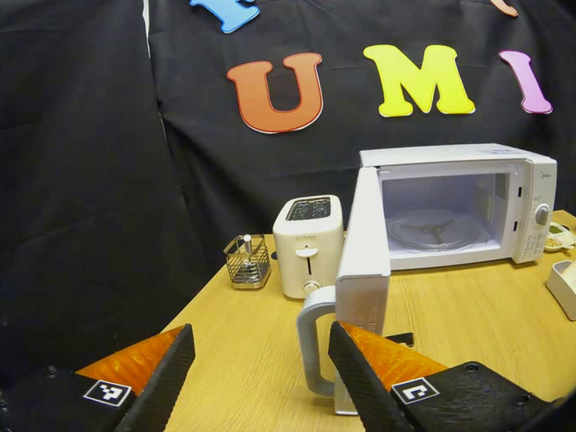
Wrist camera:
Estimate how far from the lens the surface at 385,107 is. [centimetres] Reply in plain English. The surface at 385,107 sits about 73.3 centimetres away.
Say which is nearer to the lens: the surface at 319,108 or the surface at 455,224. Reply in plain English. The surface at 455,224 is closest.
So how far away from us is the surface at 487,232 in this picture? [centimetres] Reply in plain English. About 47.3 centimetres from the camera.
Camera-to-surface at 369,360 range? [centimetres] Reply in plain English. 10.0 centimetres from the camera.
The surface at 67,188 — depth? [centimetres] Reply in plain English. Somewhere near 53.3 centimetres.
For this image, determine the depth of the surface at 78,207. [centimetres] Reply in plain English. 56.4 centimetres or so.
